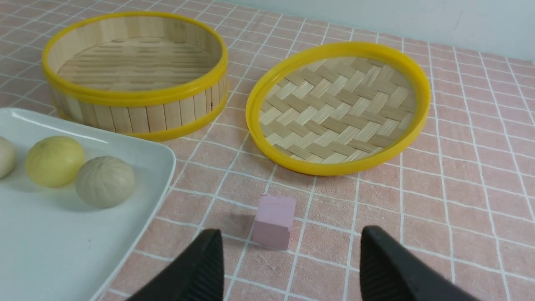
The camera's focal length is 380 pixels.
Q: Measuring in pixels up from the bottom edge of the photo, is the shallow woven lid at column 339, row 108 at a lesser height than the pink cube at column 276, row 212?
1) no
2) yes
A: 1)
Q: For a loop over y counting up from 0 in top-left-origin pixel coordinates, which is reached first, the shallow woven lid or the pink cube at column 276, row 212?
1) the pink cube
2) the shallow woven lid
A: 2)
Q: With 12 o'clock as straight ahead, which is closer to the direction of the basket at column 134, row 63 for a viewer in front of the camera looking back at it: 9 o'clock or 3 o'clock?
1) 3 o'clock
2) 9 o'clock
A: 1)
